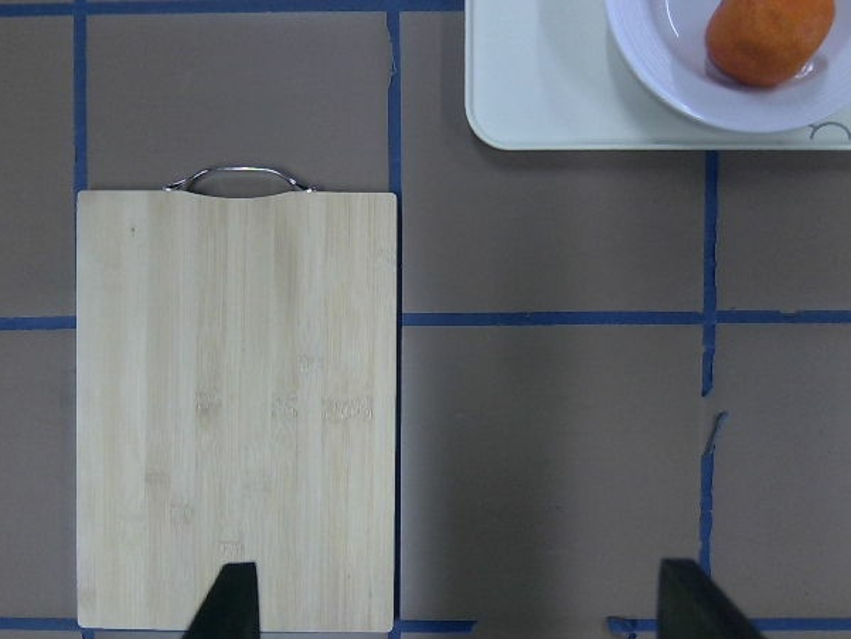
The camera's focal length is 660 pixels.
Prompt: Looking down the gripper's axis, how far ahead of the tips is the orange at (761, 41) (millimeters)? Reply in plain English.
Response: The remaining forward travel before the fingers are even with the orange at (761, 41) is 308 mm.

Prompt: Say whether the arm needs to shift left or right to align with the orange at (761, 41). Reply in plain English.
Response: To bring the tool in line with the orange at (761, 41), nudge it right.

